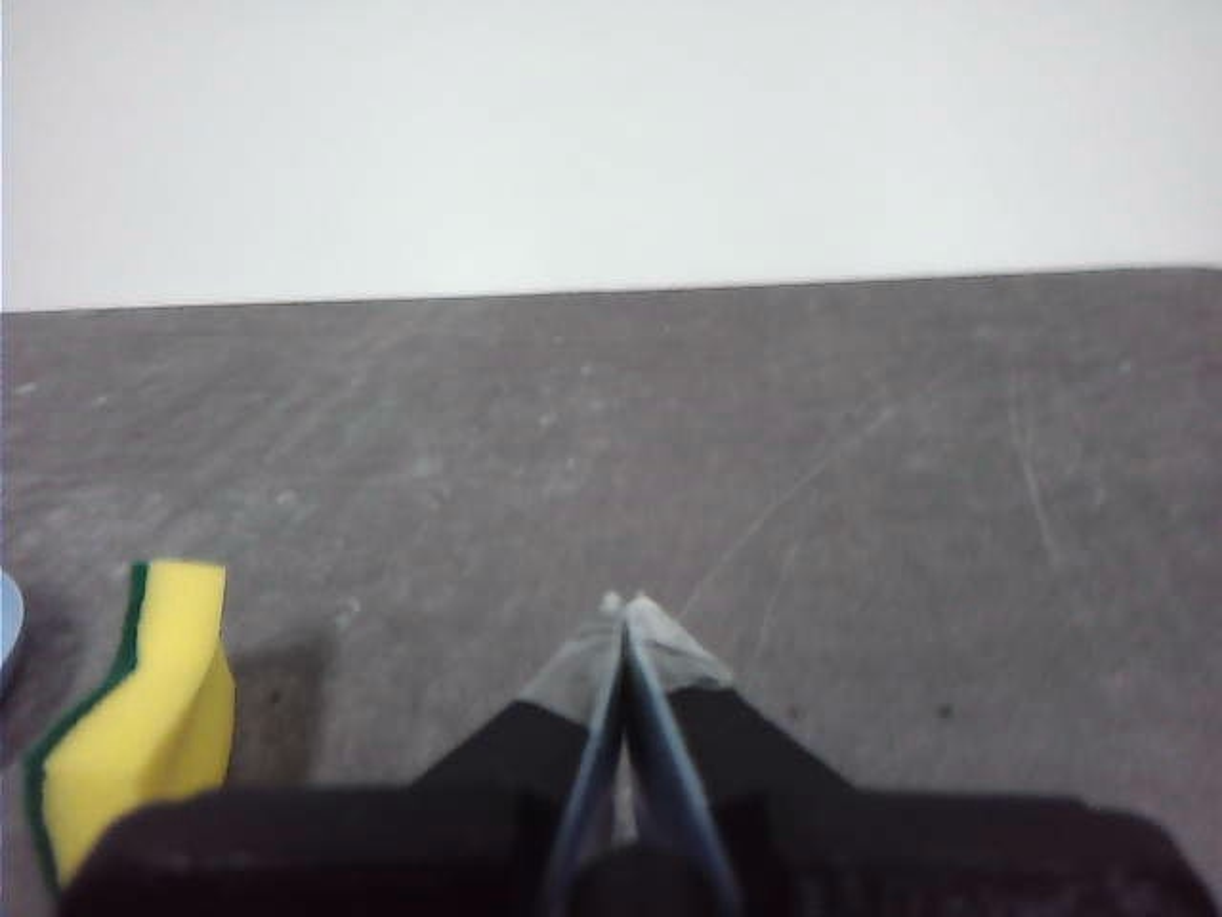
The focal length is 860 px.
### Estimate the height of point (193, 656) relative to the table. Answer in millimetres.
55 millimeters

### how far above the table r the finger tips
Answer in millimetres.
143 millimeters

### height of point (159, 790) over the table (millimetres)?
42 millimeters

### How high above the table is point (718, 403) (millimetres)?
0 millimeters

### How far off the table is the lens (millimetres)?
228 millimeters

